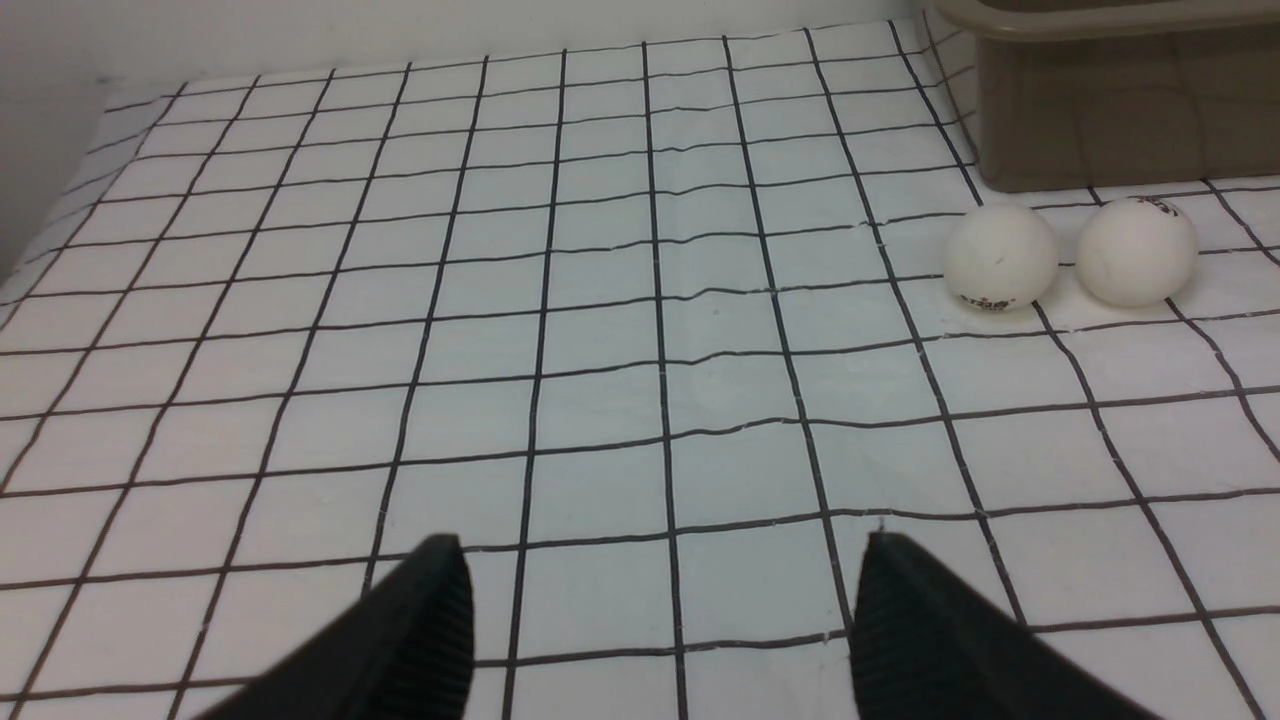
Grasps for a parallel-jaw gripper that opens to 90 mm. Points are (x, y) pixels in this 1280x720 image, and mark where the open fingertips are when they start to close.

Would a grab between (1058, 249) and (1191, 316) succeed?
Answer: Yes

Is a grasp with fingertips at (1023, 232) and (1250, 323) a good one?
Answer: No

